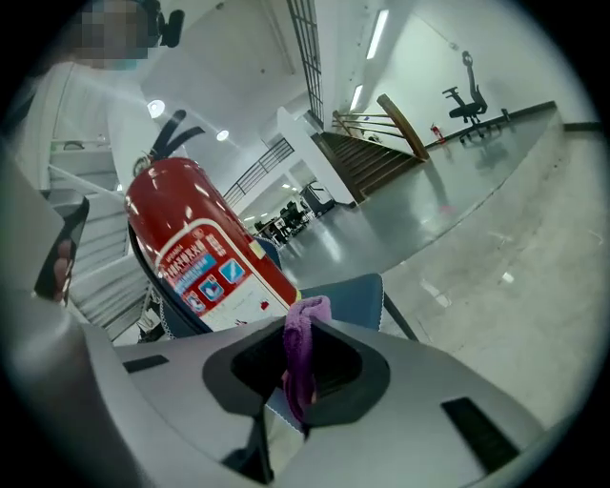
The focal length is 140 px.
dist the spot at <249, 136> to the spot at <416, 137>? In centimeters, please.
599.7 centimeters
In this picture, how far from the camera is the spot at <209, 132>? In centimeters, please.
370.4 centimeters
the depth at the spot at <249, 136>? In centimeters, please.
494.2 centimeters
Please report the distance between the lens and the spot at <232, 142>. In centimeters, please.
468.6 centimeters
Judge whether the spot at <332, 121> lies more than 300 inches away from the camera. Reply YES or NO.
NO
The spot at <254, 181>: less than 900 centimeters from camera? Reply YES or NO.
YES
